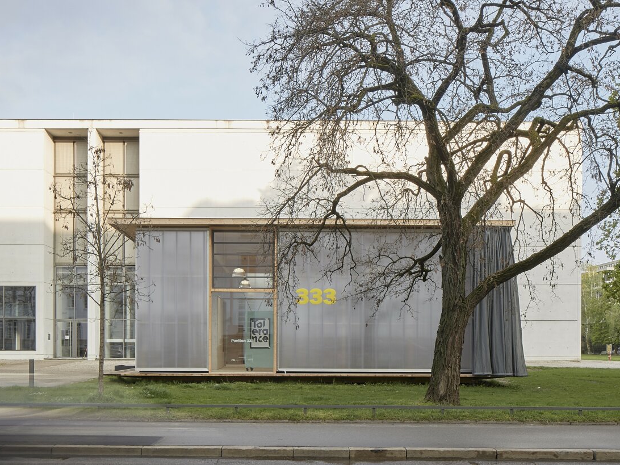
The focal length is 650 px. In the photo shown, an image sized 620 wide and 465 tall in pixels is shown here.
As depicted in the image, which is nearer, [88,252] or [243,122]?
[88,252]

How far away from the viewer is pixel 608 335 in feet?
252

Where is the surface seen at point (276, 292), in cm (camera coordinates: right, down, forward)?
(-101, 179, 1943)

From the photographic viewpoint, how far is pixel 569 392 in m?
18.6

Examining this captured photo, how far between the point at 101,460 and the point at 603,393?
48.0 ft

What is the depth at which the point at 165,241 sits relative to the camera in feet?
64.2

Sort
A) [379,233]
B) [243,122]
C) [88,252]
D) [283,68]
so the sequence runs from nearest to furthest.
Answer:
[283,68]
[88,252]
[379,233]
[243,122]

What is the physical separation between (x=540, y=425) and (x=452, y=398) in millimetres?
2394

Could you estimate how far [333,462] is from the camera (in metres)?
9.13

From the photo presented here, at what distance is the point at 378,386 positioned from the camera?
18686 millimetres

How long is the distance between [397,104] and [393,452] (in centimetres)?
679

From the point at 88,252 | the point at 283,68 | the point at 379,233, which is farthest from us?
the point at 379,233

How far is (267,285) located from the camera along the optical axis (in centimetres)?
2047

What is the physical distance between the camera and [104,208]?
36.6 m

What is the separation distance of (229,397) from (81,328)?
25.3 metres

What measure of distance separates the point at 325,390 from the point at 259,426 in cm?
606

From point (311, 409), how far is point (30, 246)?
2842 centimetres

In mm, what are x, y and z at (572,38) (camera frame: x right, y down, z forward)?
(5432, -4017, 13561)

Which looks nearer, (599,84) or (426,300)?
(599,84)

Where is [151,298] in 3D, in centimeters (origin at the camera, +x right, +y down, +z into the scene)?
(-473, 196, 1936)

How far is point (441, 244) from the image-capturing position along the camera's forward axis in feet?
49.7

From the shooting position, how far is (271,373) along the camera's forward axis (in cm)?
1949

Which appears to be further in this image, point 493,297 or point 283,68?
point 493,297
